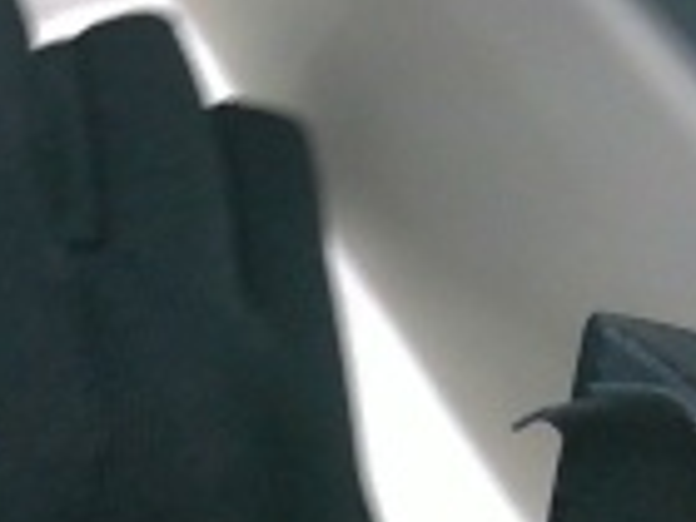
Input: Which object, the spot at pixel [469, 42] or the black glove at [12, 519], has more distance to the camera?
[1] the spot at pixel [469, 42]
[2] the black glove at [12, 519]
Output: [1]
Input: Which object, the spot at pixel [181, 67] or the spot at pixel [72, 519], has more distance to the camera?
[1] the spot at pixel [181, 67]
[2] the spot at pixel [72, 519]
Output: [1]
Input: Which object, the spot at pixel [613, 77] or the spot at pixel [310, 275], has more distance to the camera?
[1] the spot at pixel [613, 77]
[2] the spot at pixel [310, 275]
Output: [2]
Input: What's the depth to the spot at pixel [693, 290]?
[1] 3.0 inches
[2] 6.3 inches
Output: [2]
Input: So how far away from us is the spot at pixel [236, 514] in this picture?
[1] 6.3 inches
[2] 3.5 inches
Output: [1]
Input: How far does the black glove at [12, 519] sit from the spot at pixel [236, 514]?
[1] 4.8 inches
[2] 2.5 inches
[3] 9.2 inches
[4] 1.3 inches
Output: [4]
